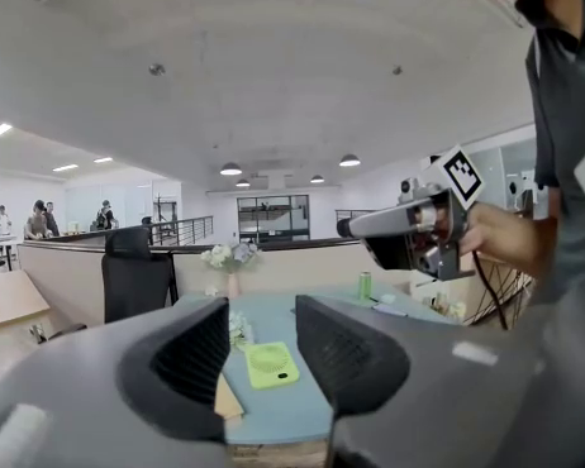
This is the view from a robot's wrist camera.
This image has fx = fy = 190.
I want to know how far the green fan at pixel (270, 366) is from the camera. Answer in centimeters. 51.0 centimetres
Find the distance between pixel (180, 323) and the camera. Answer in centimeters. 6.5 centimetres
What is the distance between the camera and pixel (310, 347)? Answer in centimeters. 8.9 centimetres
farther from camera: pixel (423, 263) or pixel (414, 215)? pixel (423, 263)
